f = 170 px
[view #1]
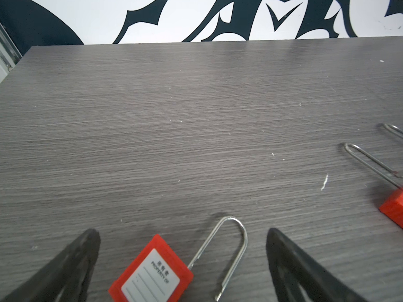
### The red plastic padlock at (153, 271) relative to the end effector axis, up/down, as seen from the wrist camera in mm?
Move 43mm down.

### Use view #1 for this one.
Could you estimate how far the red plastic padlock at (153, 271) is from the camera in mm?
121mm from the camera.

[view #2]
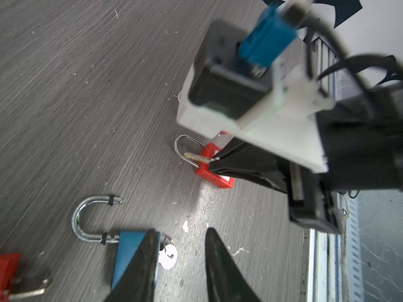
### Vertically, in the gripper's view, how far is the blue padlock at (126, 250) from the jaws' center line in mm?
Approximately 62mm down.

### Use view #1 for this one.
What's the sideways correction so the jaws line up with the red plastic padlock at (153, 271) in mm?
Around 18mm left.

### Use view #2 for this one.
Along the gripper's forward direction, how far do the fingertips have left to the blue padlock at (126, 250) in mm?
35mm along the approach axis.

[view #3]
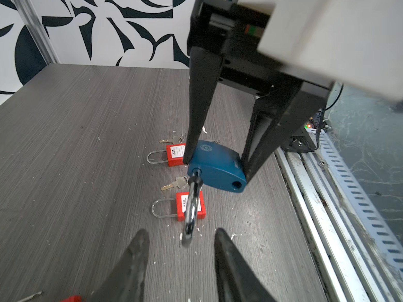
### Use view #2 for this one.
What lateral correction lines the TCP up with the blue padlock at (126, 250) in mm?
46mm left to line up with the blue padlock at (126, 250).

